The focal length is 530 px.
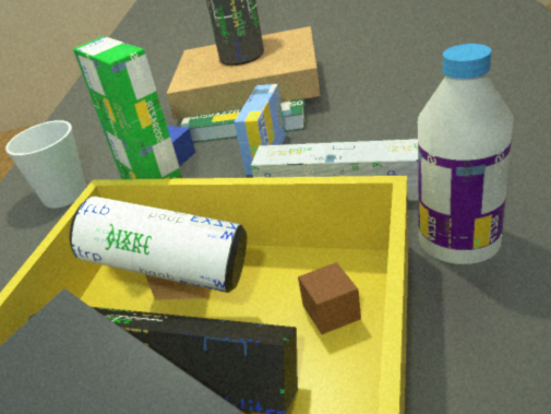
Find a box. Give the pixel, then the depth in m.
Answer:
(128, 108), 0.459 m

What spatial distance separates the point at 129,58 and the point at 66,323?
0.236 metres

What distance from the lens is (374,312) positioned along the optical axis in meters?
0.427

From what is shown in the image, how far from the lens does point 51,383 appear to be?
0.295 metres

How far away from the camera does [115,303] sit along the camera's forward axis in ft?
1.553

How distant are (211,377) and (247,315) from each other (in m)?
0.094

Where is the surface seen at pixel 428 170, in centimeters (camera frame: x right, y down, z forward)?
(11.6, -2.8, 42.7)

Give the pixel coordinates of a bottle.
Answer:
[464,161]

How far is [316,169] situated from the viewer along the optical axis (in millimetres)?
535

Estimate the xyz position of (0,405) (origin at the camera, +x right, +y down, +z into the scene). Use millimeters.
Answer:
(-157, 114, 285)

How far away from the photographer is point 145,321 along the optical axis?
1.250 feet

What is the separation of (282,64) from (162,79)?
305mm

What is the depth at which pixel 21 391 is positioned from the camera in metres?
0.292

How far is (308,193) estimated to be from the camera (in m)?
0.461

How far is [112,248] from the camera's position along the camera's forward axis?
0.389m
